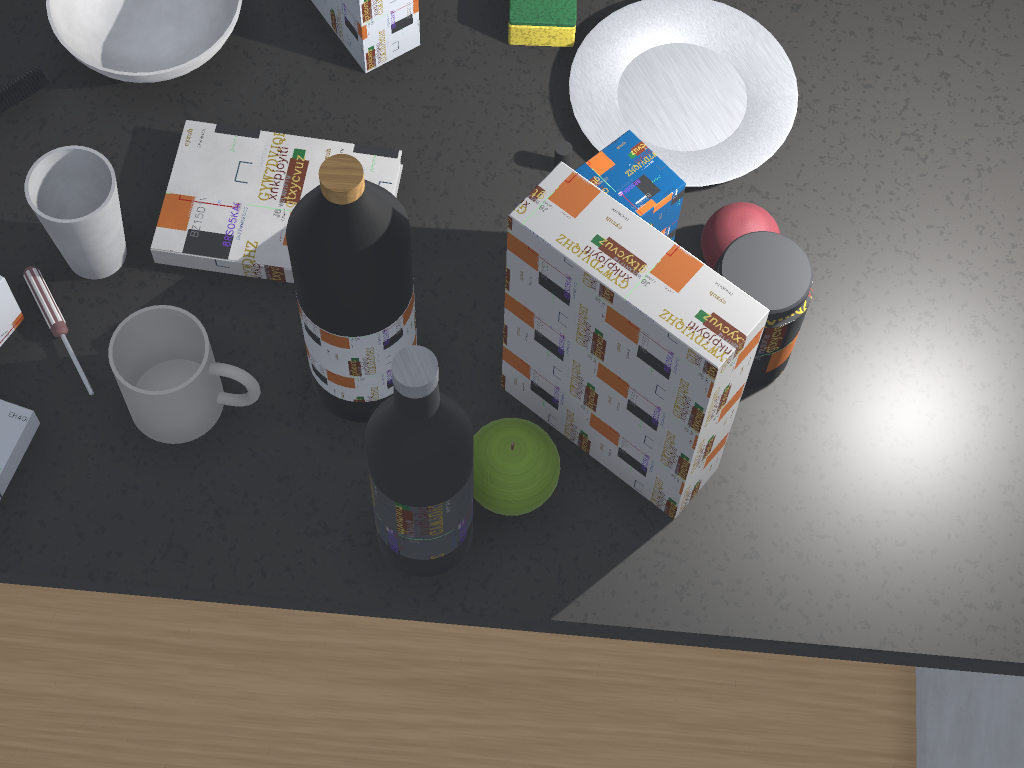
The plate @ (x=686, y=87) appears at a camera distance of 1.59 m.
Along the viewing axis, the book @ (x=247, y=196) lies beyond the box @ (x=623, y=338) by 0.28 m.
Measured point to point, the box @ (x=623, y=338) and the point at (x=648, y=109) are 0.41 m apart.
Looking through the camera, the cap @ (x=563, y=153) is about 1.53 m away.
The range from the camera to the point at (x=310, y=148) is 1.53 m.
Of the point at (x=792, y=246) and the point at (x=648, y=109), the one with the larger depth is the point at (x=648, y=109).
Ranking the point at (x=257, y=749) and the point at (x=535, y=475) by depth, the farther comes out as the point at (x=257, y=749).
